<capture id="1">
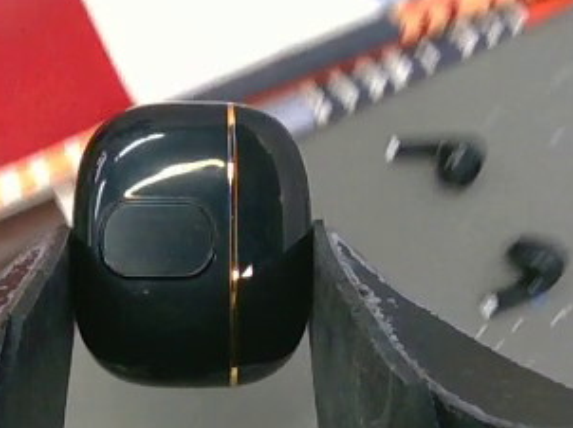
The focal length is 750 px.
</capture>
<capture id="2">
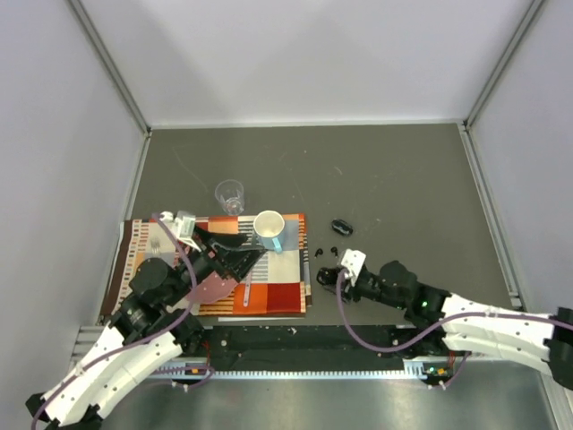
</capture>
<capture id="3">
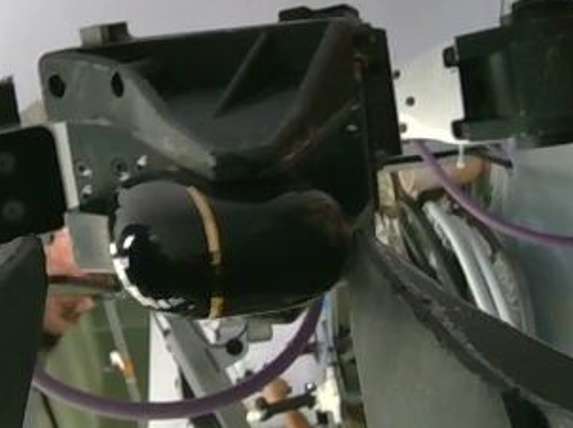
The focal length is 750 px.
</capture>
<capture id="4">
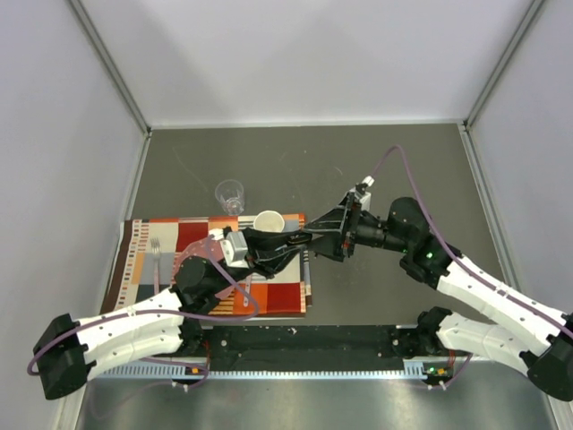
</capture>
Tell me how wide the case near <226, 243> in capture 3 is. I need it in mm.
21 millimetres
